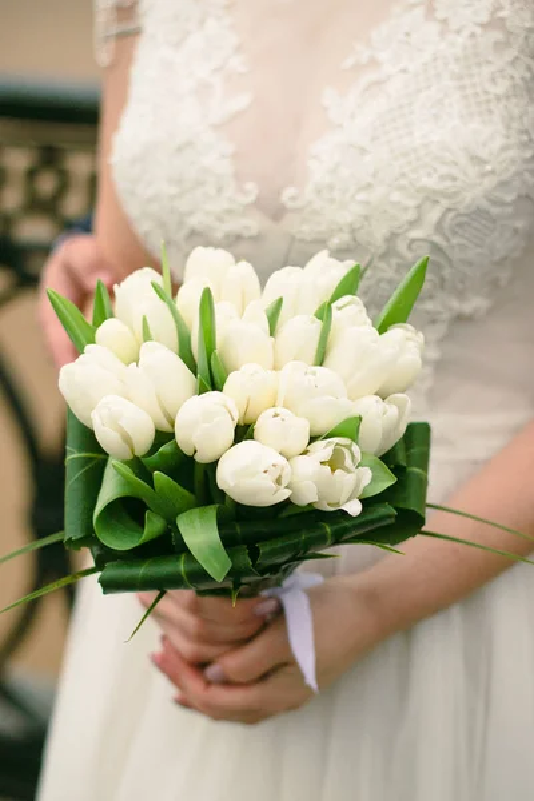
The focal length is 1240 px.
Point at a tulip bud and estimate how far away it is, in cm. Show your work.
Pixel: (160, 383)
Opposite edges: (151, 342), (170, 430)
Size in pixels = sqrt((170 - 151)**2 + (430 - 342)**2) = 90 px
Real size ~ 5.7 cm
Depth = focal length * real size / size in pixels = 1240 * 5.7 / 90 = 78.5 cm
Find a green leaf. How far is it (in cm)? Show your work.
Pixel: (175, 574)
Opposite edges: (99, 578), (255, 570)
Size in pixels = sqrt((255 - 99)**2 + (578 - 570)**2) = 156 px
Real size ~ 10.1 cm
Depth = focal length * real size / size in pixels = 1240 * 10.1 / 156 = 80.3 cm
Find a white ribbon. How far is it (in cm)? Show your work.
Pixel: (299, 620)
Opposite edges: (294, 573), (314, 692)
Size in pixels = sqrt((314 - 294)**2 + (692 - 573)**2) = 121 px
Real size ~ 9.3 cm
Depth = focal length * real size / size in pixels = 1240 * 9.3 / 121 = 95.3 cm
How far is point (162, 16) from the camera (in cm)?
114.7
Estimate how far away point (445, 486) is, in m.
1.056
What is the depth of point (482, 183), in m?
0.983
